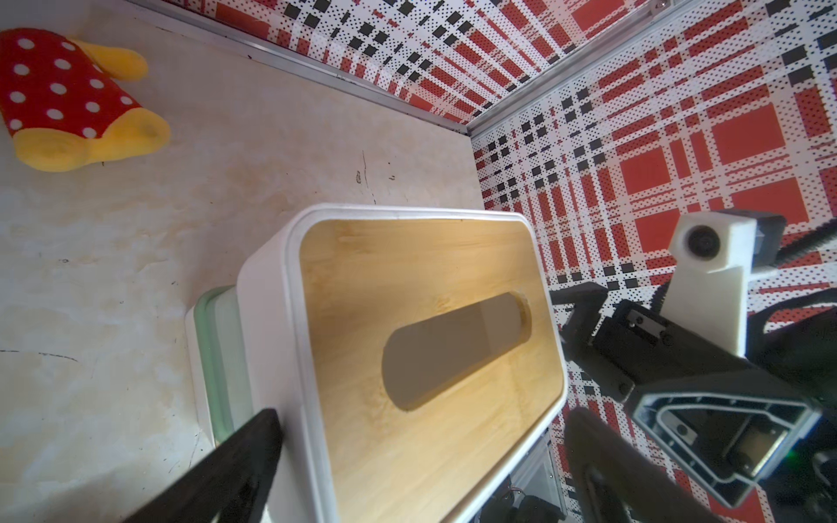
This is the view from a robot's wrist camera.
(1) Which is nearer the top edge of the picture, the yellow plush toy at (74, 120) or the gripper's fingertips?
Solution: the yellow plush toy at (74, 120)
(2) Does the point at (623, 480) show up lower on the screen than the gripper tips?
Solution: yes
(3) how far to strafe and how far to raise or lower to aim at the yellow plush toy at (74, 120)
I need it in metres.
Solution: left 0.291, up 0.073
